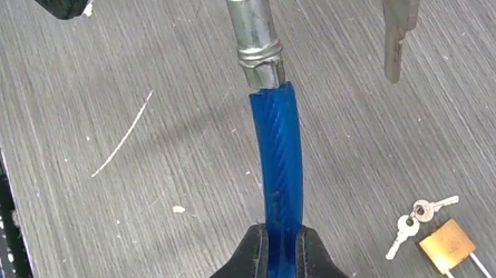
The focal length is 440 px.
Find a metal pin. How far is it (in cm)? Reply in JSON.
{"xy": [251, 23], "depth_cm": 10.5}
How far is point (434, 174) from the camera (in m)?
0.310
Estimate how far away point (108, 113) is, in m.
0.338
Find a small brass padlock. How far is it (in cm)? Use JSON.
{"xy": [446, 244], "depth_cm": 28.6}
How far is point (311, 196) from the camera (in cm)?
31.3
